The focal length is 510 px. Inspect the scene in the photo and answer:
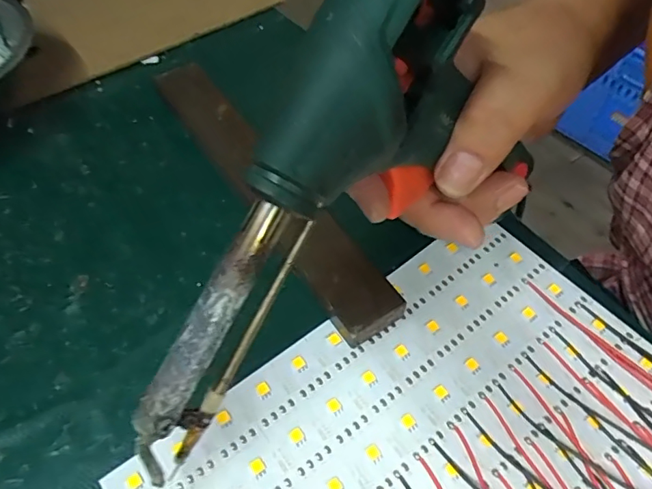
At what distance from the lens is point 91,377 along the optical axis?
8.53 inches

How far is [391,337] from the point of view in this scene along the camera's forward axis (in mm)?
231

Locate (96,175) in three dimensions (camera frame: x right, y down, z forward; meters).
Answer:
(-0.128, -0.039, 0.285)

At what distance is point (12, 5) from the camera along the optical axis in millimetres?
303

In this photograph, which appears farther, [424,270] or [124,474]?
[424,270]

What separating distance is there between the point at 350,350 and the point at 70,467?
0.389 ft

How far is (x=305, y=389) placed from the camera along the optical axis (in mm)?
216

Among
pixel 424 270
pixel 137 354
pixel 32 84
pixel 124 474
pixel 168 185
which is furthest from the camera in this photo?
pixel 32 84

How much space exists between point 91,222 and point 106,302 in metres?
0.052

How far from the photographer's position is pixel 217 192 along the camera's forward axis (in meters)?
0.276

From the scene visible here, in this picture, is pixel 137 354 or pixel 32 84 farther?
pixel 32 84

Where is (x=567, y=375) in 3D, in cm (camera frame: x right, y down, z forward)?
(10.4, 5.7, 22.1)

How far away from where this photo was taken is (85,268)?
24.9 centimetres

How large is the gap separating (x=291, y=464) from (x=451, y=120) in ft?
0.468

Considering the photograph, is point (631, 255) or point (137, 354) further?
point (631, 255)

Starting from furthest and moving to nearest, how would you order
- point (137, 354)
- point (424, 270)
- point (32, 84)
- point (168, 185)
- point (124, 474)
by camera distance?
point (32, 84) → point (168, 185) → point (424, 270) → point (137, 354) → point (124, 474)

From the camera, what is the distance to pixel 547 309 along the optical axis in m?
0.237

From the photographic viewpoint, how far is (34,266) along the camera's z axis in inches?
9.79

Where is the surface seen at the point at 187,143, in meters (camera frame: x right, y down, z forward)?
(-0.081, -0.059, 0.300)

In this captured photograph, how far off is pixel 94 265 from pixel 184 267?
4.4 centimetres

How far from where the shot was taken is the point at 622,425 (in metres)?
0.208

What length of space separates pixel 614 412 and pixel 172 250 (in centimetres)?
21.2

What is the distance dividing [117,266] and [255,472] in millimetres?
122
